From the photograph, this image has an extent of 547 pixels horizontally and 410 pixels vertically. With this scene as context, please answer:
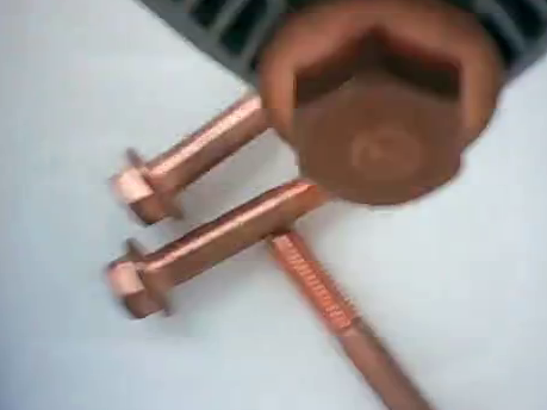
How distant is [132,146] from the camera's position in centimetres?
28.1

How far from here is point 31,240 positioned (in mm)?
275

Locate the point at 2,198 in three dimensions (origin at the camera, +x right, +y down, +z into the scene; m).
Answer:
(-0.141, -0.003, 0.273)

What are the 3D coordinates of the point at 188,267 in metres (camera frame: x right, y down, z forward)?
(-0.040, 0.030, 0.255)

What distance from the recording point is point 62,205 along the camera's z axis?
0.276 meters

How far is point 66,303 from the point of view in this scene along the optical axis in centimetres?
27.6

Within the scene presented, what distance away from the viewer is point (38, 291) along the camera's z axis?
0.275 meters

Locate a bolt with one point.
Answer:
(377,103)

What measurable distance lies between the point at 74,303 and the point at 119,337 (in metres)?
0.030

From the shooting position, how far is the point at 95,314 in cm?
27.8

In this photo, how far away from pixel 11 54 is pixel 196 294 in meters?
0.157

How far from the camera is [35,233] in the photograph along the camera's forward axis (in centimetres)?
27.5

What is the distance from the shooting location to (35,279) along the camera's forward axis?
275mm

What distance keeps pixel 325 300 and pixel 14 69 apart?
0.200m

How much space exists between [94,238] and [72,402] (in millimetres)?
87
